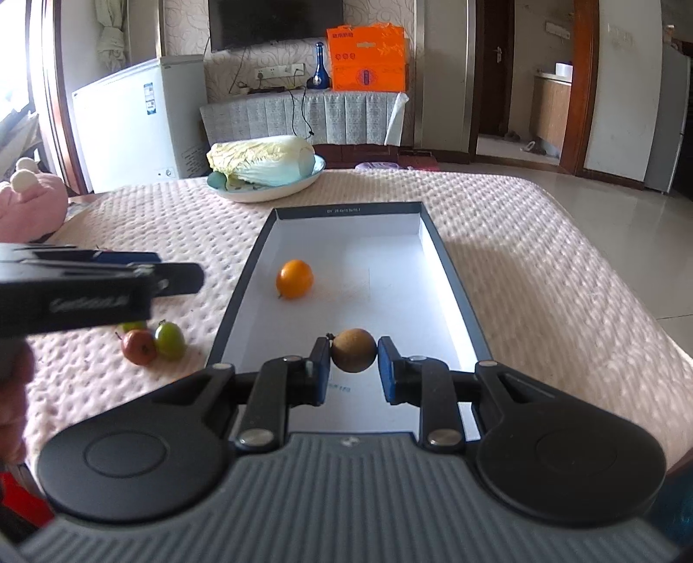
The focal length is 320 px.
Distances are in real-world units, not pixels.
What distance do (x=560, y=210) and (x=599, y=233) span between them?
1.443 metres

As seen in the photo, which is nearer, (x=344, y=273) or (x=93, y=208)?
(x=344, y=273)

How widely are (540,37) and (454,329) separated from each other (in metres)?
3.749

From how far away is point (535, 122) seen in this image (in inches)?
109.40

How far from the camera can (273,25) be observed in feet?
5.263

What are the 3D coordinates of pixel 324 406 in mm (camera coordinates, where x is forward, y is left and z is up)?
(199, 18, -93)

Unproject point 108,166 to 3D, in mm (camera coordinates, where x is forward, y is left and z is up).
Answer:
(1622, 1620, 661)

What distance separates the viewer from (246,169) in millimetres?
484

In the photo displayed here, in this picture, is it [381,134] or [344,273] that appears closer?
[344,273]

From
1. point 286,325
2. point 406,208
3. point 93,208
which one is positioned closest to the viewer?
point 286,325

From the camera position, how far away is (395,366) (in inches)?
3.90

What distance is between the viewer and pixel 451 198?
0.476m

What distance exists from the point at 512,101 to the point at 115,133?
11.744 feet

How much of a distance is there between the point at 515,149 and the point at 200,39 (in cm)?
280.0

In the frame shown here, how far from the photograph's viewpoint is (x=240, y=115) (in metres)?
1.672

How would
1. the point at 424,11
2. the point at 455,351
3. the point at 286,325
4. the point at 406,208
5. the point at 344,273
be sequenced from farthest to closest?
the point at 424,11
the point at 406,208
the point at 344,273
the point at 286,325
the point at 455,351

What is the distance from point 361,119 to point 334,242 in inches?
59.08

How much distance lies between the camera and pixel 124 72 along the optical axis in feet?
4.137

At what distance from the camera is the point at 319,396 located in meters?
0.090

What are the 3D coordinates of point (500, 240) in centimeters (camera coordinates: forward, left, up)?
(37.3, -18.6, 3.2)

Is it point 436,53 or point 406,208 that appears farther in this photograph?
point 436,53

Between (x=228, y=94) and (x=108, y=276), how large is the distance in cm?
236.2

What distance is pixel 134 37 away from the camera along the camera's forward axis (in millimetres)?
1577
